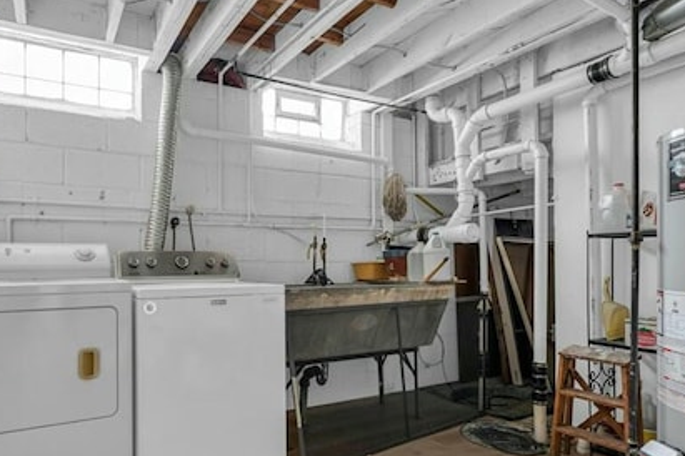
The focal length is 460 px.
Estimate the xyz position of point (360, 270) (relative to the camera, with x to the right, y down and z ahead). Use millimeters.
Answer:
(118, 336, 3597)

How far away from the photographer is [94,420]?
5.86 ft

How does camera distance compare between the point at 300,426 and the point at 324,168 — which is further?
the point at 324,168

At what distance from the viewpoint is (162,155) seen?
275 cm

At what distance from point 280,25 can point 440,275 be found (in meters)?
2.14

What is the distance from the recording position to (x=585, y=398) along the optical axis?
264cm

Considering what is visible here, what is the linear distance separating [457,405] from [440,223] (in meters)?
1.53

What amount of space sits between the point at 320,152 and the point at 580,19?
176 centimetres

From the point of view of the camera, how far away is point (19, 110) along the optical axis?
8.14ft

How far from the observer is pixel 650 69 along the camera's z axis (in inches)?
120

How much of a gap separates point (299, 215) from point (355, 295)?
106 centimetres

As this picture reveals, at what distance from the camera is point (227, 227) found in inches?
127

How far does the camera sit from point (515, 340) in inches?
175

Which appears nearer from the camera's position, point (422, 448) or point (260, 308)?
point (260, 308)

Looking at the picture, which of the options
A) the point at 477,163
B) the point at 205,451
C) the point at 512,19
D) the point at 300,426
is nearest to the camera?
the point at 205,451

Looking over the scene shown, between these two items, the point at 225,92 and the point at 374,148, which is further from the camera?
the point at 374,148

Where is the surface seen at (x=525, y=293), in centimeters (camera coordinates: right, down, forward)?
(165, 63, 456)

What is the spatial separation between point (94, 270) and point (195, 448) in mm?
1155

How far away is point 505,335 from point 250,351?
9.35 feet

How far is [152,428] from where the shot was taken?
189cm

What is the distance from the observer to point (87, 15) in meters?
2.74

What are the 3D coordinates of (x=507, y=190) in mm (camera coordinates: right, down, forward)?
(1460, -323, 4540)

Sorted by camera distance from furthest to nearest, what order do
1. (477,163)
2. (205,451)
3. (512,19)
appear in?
(477,163), (512,19), (205,451)
